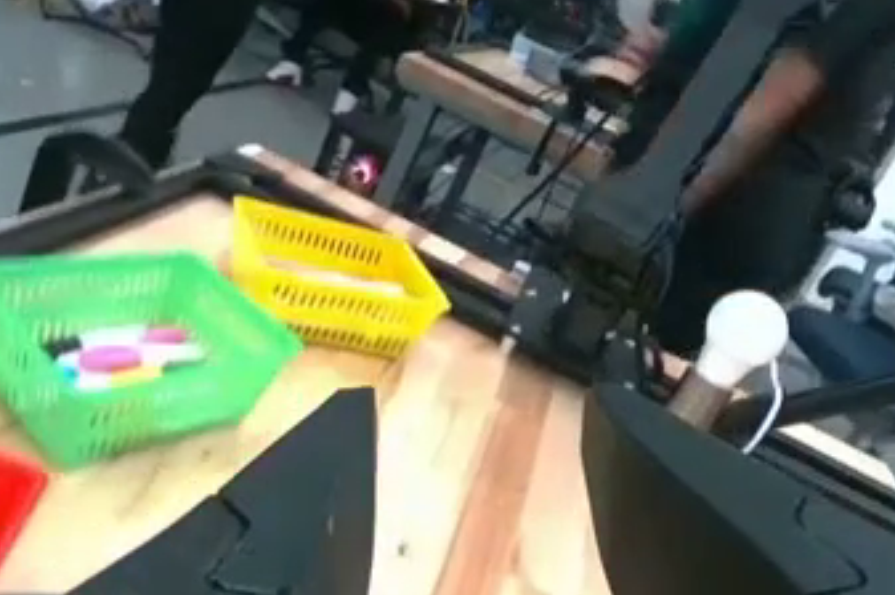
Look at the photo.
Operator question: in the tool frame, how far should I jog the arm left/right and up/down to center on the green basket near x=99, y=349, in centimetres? left: 18.7 centimetres, down: 14.9 centimetres
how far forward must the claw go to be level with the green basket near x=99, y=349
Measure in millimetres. 348 millimetres
